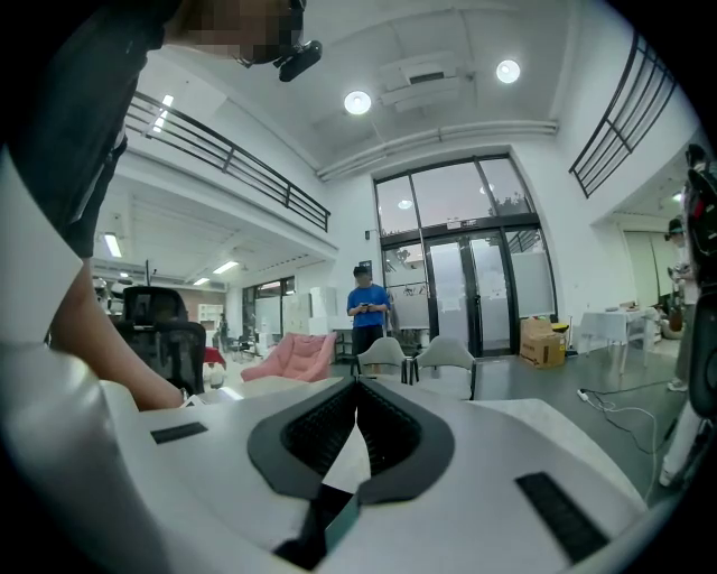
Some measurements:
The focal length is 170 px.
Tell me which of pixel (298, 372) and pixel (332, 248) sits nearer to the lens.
Pixel (298, 372).
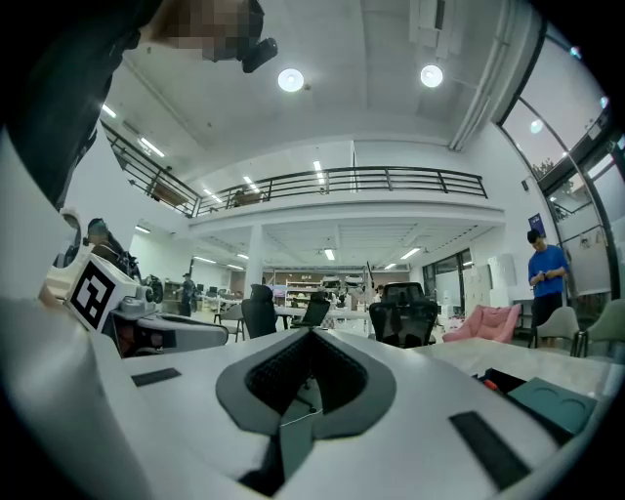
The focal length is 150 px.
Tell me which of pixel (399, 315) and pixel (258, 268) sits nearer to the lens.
Pixel (399, 315).
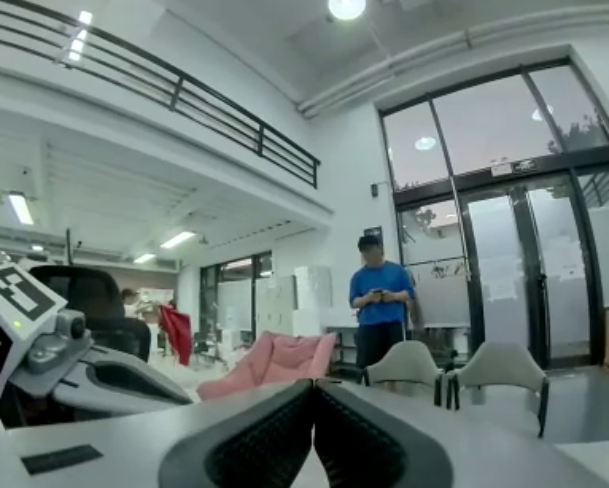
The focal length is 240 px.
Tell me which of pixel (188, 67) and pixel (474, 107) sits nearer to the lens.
Pixel (188, 67).
